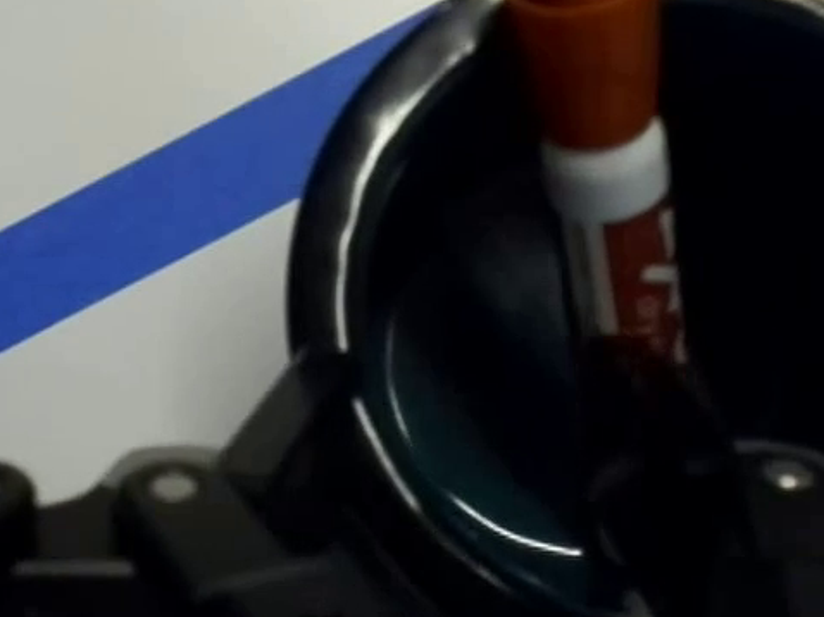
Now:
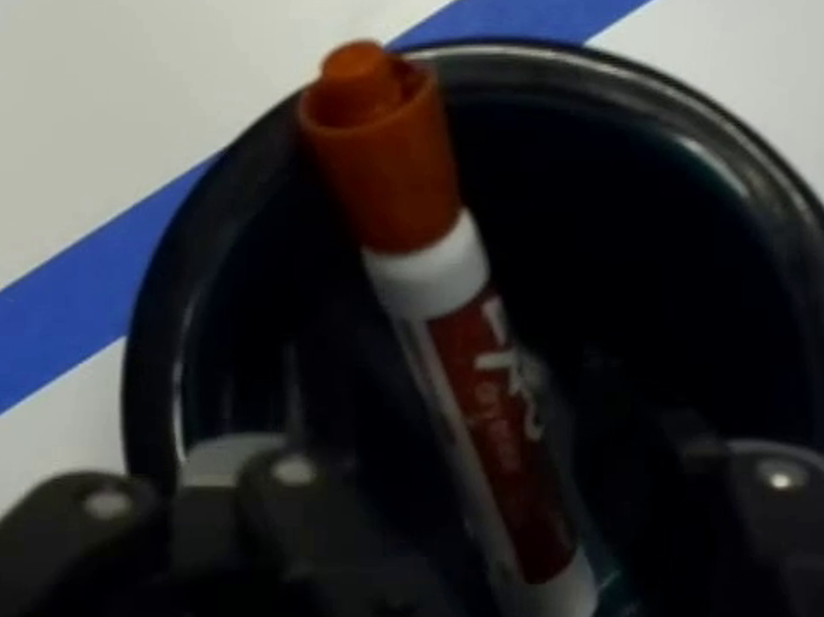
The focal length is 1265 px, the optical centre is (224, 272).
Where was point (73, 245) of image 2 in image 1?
[173, 140]
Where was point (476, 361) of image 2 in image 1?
[643, 272]
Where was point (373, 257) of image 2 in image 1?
[555, 153]
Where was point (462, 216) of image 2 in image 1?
[654, 120]
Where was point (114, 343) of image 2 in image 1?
[210, 243]
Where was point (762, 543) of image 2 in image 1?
on the gripper
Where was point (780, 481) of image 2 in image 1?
on the gripper
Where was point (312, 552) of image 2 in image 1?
on the gripper
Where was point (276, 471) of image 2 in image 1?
on the gripper
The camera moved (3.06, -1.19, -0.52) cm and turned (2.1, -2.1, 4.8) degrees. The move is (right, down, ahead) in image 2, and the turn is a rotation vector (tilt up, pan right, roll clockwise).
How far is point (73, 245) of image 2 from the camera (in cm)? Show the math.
Match in image 1: (173, 140)
Lens distortion: small
Without the rotation = (173, 140) rotated by (-2.1, 2.1, -4.8) degrees = (211, 190)
Shift in x = 211 - 73 = 138 px
Pixels from centre = 211 - 224 = -13 px
Depth = (focal length * move right - pixels from centre * move ahead) / shift = (1265 * 3.06 - (-13) * (-0.52)) / 138 = (3870.9 - 6.76) / 138 = 3864.14 / 138 = 28.0 cm
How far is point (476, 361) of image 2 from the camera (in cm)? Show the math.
Match in image 1: (643, 272)
Lens distortion: small
Without the rotation = (643, 272) rotated by (-2.1, 2.1, -4.8) degrees = (696, 281)
Shift in x = 696 - 476 = 220 px
Pixels from centre = 696 - 224 = 472 px
Depth = (focal length * move right - pixels from centre * move ahead) / shift = (1265 * 3.06 - 472 * (-0.52)) / 220 = (3870.9 - (-245.44)) / 220 = 4116.34 / 220 = 18.7 cm
